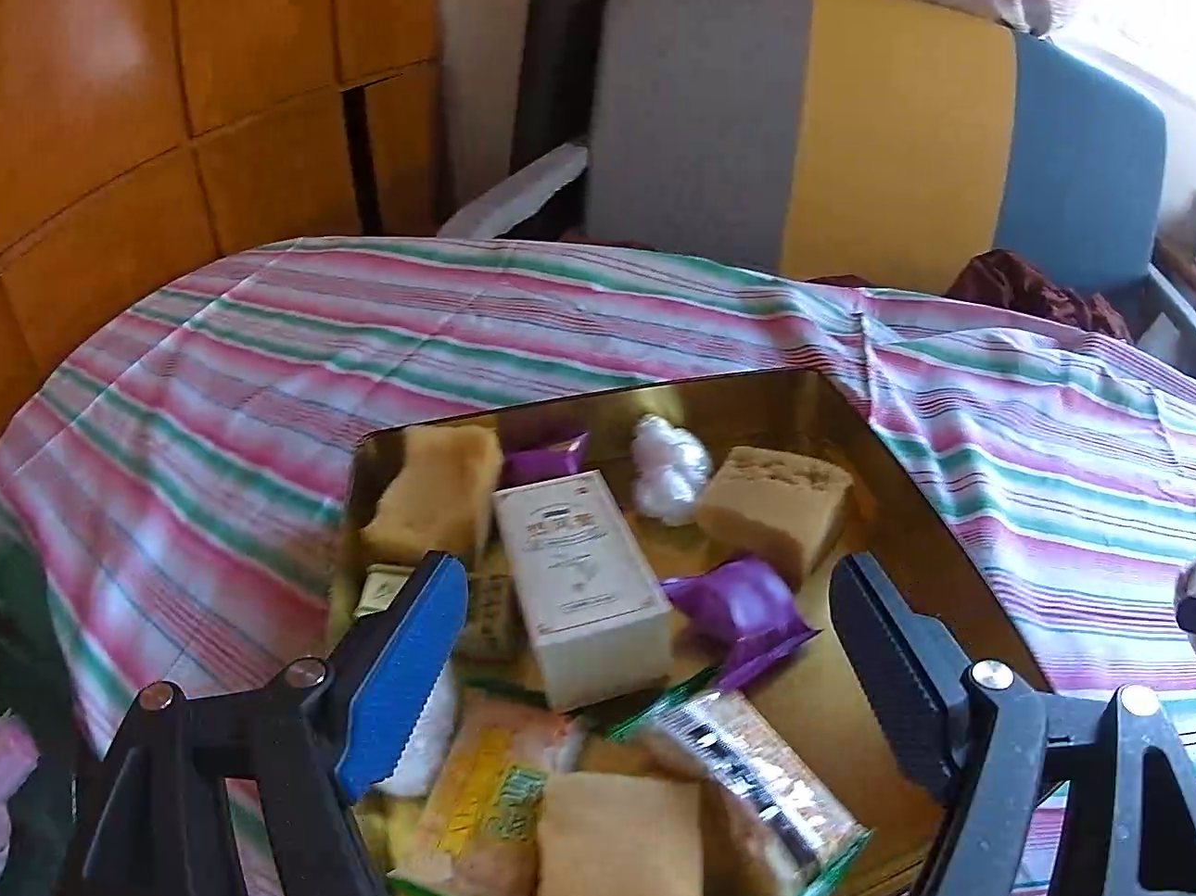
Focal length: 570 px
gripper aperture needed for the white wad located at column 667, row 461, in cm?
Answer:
~4.4 centimetres
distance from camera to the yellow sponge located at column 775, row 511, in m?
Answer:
~0.267 metres
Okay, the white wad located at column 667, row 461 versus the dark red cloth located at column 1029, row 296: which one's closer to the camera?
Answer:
The white wad
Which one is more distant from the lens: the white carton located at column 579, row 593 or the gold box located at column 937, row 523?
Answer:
The gold box
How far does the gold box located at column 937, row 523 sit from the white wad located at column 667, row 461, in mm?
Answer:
~144 millimetres
